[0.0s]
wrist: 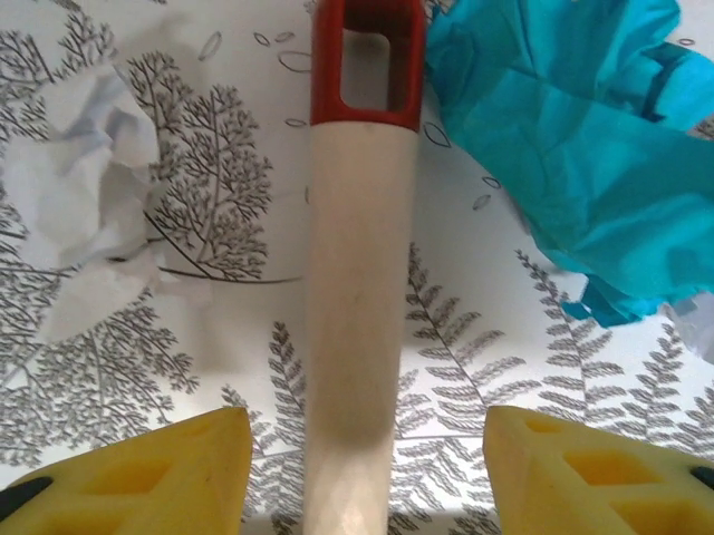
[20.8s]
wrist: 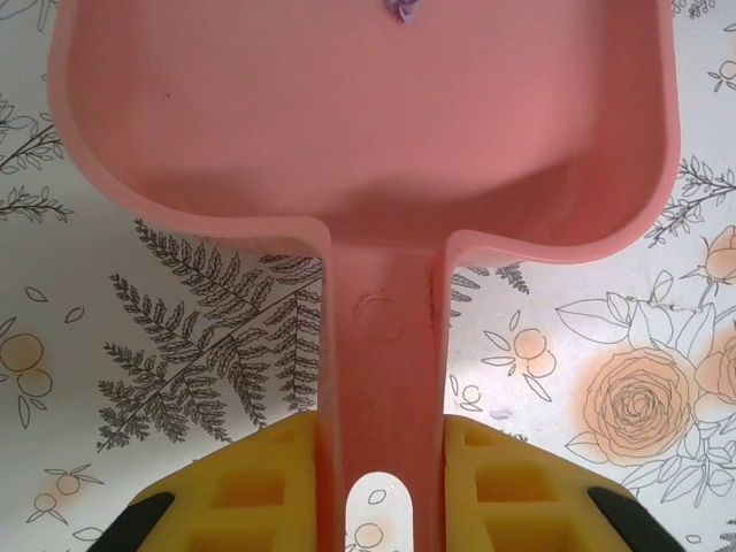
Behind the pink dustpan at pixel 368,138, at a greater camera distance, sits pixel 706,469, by 2.5 cm.
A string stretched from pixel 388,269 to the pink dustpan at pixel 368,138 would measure 5.4 cm.
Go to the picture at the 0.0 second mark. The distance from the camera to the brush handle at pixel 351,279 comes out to 8.9 cm.
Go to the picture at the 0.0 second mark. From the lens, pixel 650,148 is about 7.2 cm away.
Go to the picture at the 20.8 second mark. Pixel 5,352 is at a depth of 13.3 cm.
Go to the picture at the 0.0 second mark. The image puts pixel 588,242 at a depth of 8.2 cm.
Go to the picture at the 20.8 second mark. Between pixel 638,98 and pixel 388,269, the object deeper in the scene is pixel 638,98.
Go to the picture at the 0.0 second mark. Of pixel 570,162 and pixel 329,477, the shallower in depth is pixel 570,162.
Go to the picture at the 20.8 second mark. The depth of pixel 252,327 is 13.7 cm.
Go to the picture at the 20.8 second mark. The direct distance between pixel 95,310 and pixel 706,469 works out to 20.7 cm.
